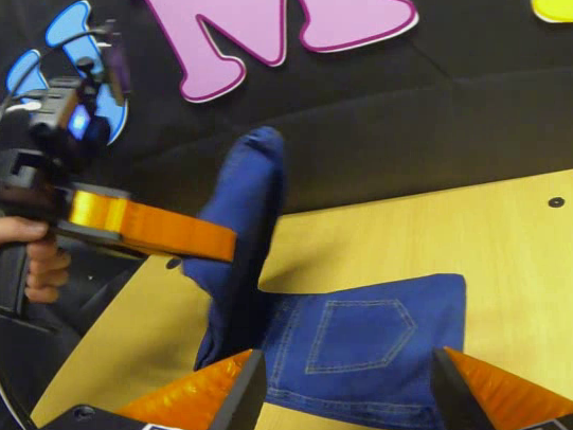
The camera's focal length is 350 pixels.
point [444, 278] depth: 0.376 metres
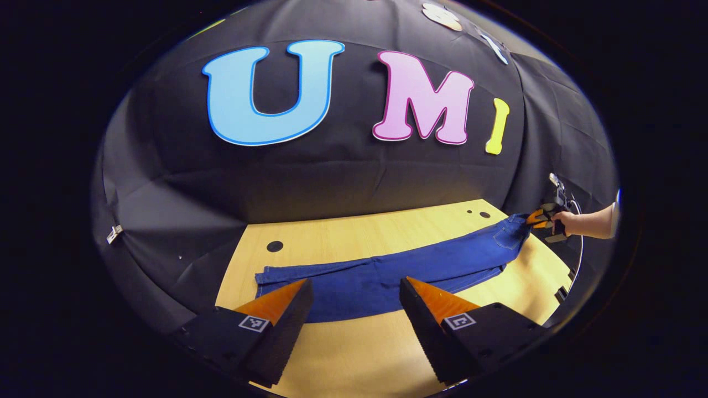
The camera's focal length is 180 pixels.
point [394, 76] depth: 0.323 metres
